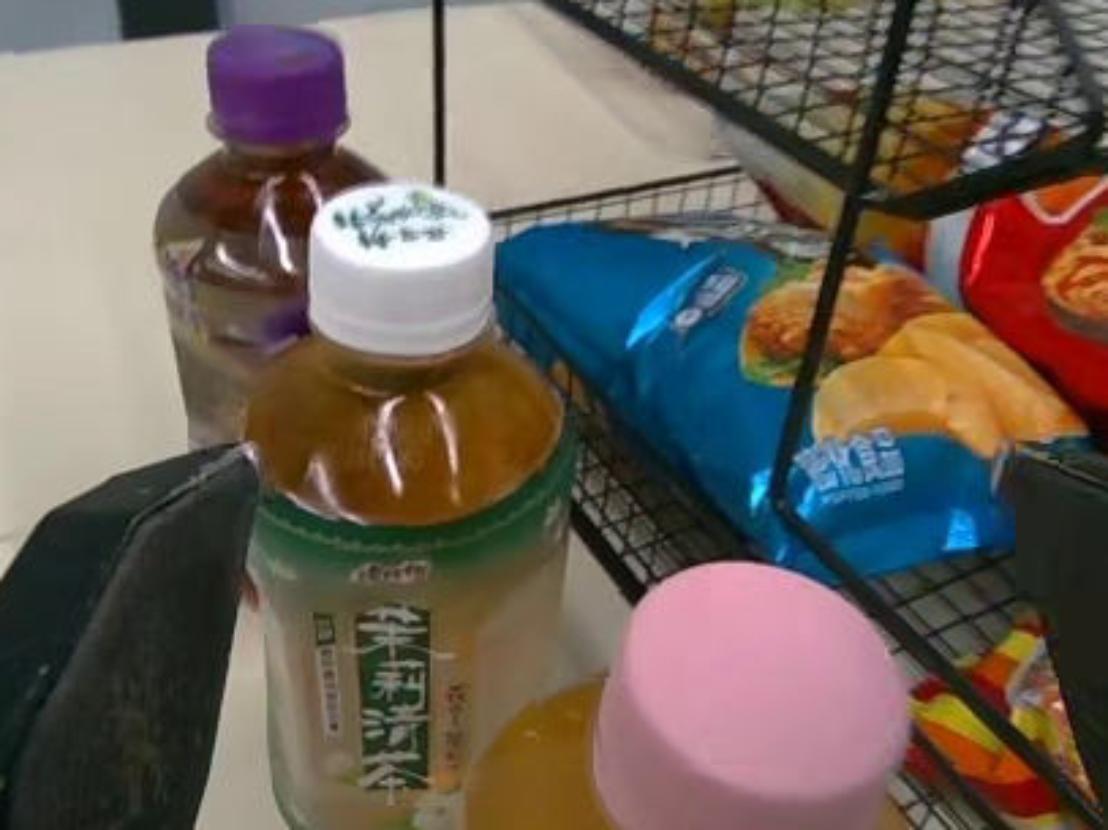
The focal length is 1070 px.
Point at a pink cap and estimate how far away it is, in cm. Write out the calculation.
Position in the image: (758, 706)
Edges: (611, 673), (886, 783)
Span in pixels = √((886 - 611)² + (783 - 673)²) = 296 px
Actual span ≈ 2.8 cm
Depth = focal length × actual span / span in pixels = 1070 × 2.8 / 296 = 10.1 cm
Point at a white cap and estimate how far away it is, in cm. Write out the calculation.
Position in the image: (401, 265)
Edges: (311, 269), (491, 269)
Span in pixels = 491 - 311 = 180 px
Actual span ≈ 2.9 cm
Depth = focal length × actual span / span in pixels = 1070 × 2.9 / 180 = 17.2 cm
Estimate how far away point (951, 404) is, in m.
0.26
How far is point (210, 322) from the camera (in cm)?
24.3
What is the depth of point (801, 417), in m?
0.23
